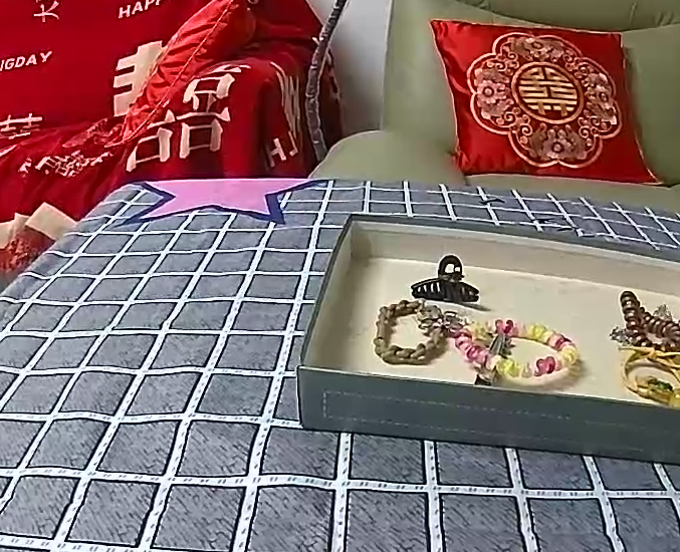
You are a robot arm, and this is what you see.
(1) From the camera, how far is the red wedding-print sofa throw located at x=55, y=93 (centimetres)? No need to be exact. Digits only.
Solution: 155
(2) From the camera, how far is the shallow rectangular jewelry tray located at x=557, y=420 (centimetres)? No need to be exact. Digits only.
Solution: 27
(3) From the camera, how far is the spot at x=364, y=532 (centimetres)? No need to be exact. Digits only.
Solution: 23
